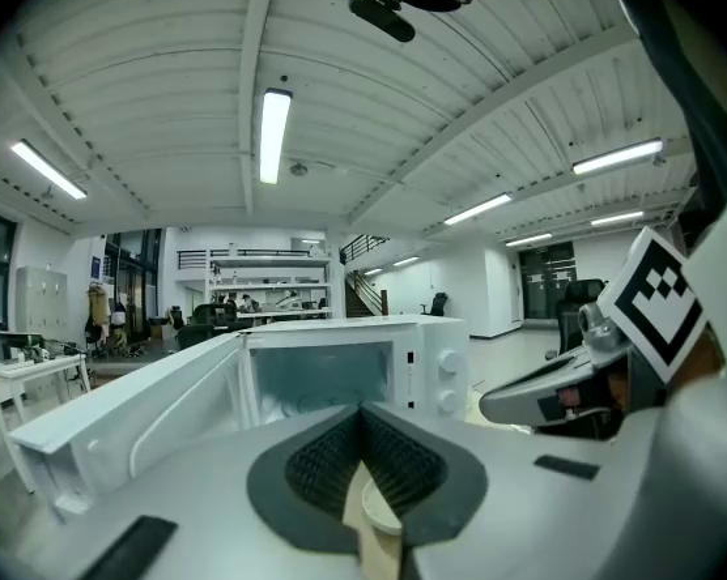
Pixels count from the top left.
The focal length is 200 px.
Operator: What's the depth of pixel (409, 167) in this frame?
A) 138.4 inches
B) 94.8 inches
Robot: B)
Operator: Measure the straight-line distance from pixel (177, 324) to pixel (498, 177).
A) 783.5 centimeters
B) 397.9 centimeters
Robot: A)
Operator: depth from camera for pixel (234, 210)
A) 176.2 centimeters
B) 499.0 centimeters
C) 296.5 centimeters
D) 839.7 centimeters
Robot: C)
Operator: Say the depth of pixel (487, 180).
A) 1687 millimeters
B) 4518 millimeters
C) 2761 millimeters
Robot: C)
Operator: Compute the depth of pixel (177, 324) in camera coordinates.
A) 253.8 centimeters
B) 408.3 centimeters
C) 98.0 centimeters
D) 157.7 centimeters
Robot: B)
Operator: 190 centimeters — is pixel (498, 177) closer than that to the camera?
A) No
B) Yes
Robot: A)
